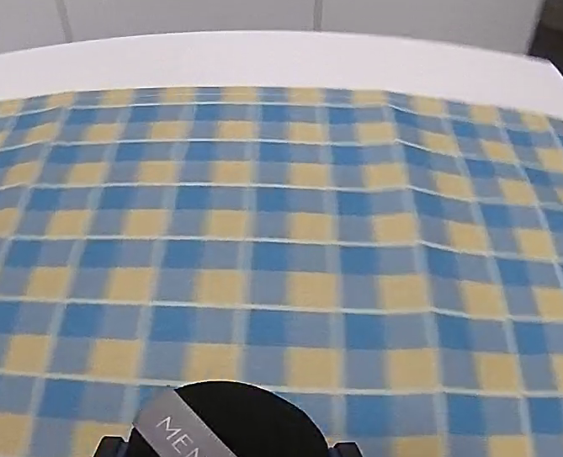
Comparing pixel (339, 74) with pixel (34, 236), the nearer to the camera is pixel (34, 236).
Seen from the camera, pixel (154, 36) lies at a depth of 262 millimeters.
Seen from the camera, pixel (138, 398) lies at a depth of 127 millimeters.
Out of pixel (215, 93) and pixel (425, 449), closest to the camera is pixel (425, 449).
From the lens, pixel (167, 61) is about 241 millimeters away.
